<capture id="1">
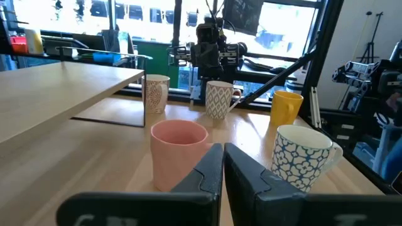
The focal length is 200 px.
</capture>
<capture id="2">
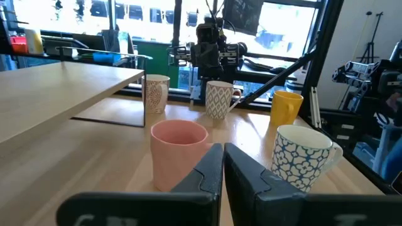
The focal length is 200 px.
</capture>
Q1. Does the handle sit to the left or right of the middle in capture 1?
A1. Right.

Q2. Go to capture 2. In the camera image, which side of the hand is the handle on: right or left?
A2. Right.

